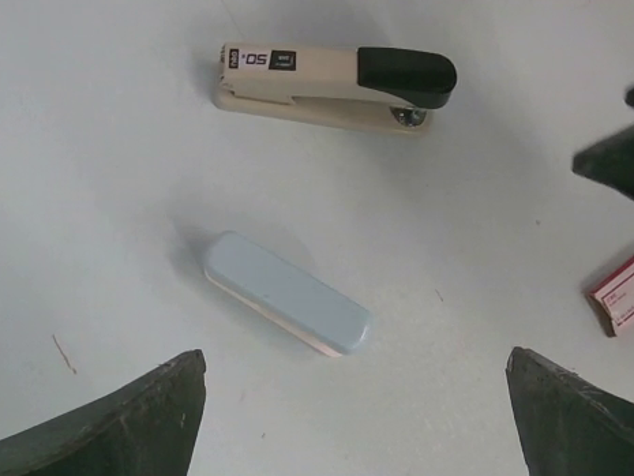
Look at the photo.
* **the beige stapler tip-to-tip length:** 142 millimetres
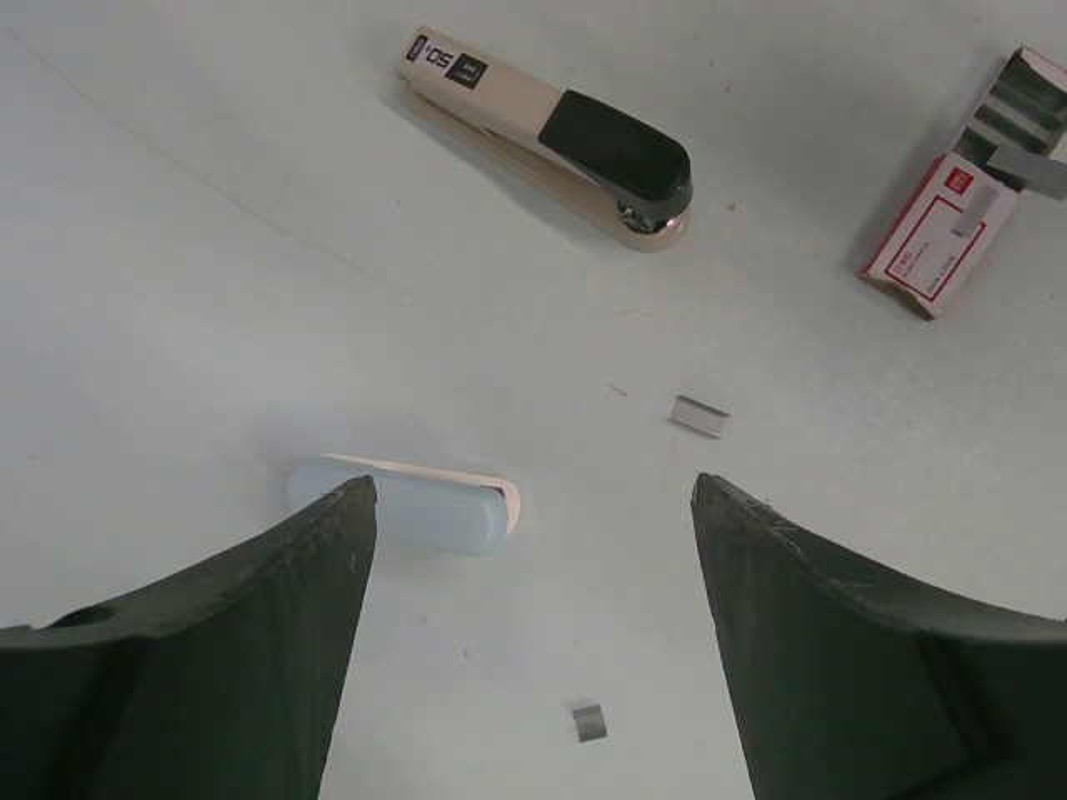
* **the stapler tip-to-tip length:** 147 millimetres
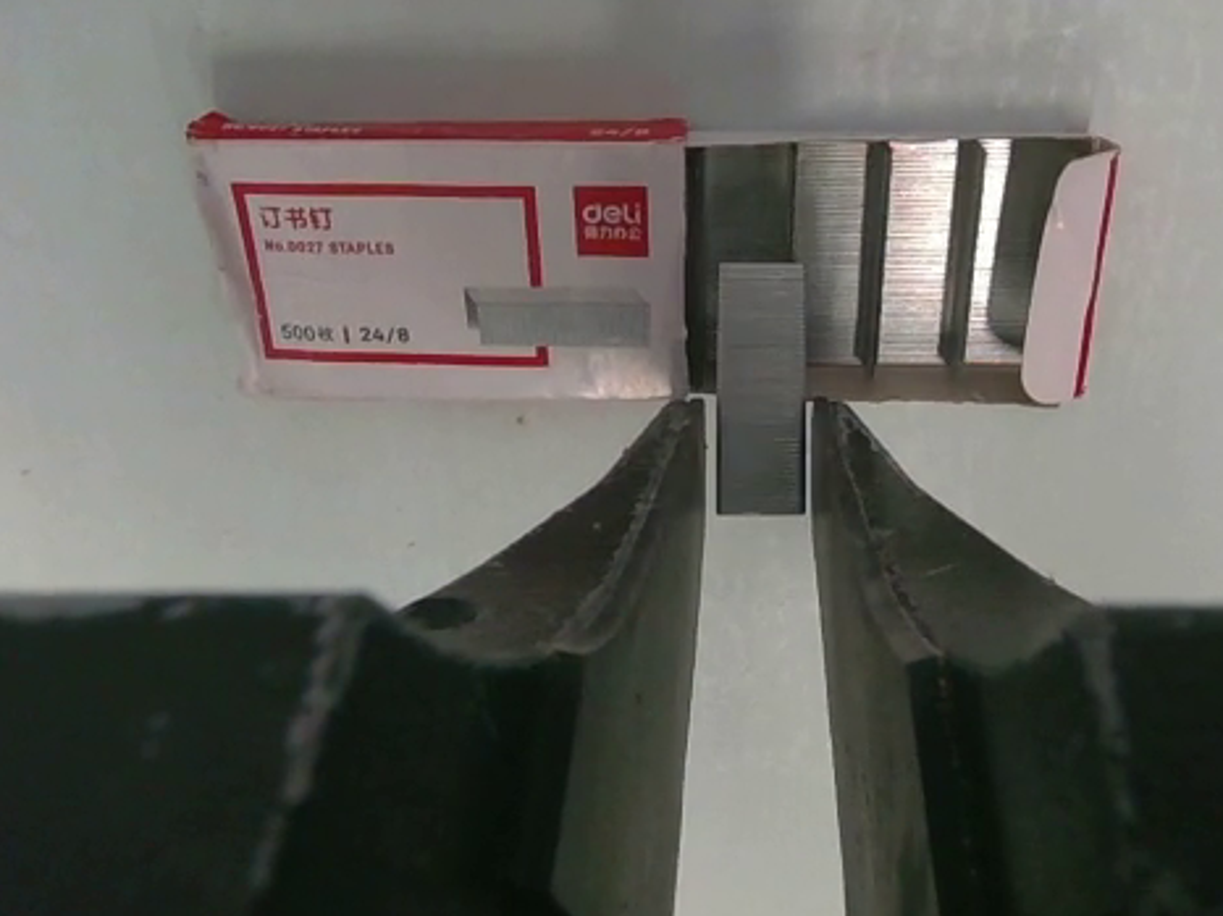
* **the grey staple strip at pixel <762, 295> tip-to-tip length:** 35 millimetres
